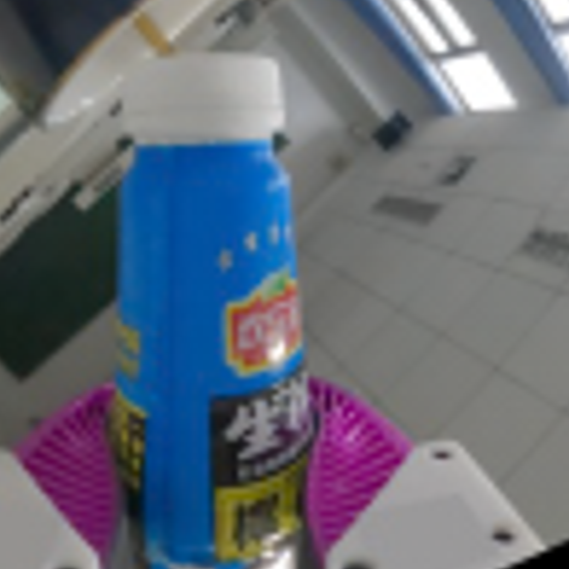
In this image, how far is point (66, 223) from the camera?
5337 mm

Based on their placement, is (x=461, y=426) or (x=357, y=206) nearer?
(x=461, y=426)

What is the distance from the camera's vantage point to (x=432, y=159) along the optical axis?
495.6cm

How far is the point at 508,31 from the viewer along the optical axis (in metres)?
3.715

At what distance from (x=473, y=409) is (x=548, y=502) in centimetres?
77.3

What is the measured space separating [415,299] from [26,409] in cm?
491.7

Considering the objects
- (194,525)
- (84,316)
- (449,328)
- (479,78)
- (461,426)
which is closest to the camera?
(194,525)

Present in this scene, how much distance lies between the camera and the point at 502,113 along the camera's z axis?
455.5cm

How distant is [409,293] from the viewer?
3.628 m

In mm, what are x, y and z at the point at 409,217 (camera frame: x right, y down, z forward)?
(1123, -560, 4430)

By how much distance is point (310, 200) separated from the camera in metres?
6.309

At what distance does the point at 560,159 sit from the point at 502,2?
138.4 cm

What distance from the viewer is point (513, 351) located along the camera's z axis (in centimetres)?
250.5

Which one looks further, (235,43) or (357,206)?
(357,206)

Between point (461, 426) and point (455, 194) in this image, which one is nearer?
point (461, 426)

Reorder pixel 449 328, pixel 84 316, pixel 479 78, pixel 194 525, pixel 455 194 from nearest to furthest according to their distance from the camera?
pixel 194 525
pixel 449 328
pixel 455 194
pixel 479 78
pixel 84 316

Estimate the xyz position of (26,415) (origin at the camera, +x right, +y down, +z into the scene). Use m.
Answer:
(-3.177, 1.810, 5.755)

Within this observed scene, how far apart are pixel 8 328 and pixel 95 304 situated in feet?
3.712

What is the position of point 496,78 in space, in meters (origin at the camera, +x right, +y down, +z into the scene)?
(2.135, -1.880, 4.363)

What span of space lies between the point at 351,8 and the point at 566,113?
2.945 metres

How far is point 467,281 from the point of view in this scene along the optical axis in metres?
3.218

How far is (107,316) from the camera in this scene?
573.2 centimetres

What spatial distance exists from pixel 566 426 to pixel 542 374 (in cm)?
37.1
